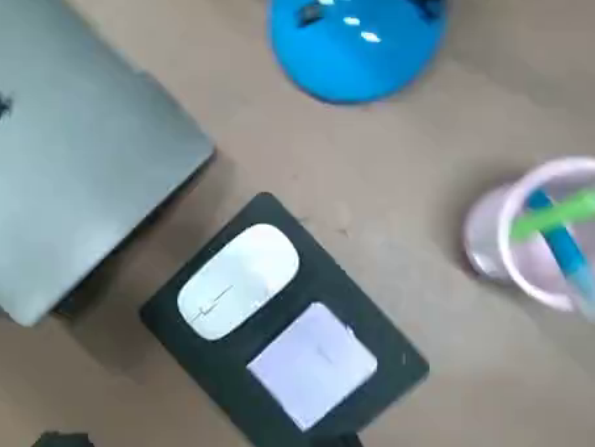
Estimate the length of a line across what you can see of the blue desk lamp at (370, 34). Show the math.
Real size ≈ 13.4 cm
Edge pixels: (271, 34), (443, 34)
Apparent size = 443 - 271 = 172 px
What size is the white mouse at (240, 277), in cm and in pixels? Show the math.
Real size ≈ 10.9 cm
Edge pixels: (189, 322), (286, 238)
Apparent size = √((286 - 189)² + (322 - 238)²) = 128 px
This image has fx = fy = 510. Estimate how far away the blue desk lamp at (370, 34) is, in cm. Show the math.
Distance = focal length · real size / apparent size = 510 · 13.4 / 172 = 39.7 cm
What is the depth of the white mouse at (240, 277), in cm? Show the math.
Distance = focal length · real size / apparent size = 510 · 10.9 / 128 = 43.4 cm
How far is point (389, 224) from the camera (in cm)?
41.8
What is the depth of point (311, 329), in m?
0.434
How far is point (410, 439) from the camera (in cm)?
42.6
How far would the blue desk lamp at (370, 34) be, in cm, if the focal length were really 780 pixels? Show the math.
Distance = focal length · real size / apparent size = 780 · 13.4 / 172 = 60.8 cm
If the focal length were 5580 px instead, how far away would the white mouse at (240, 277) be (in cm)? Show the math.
Distance = focal length · real size / apparent size = 5580 · 10.9 / 128 = 475.2 cm
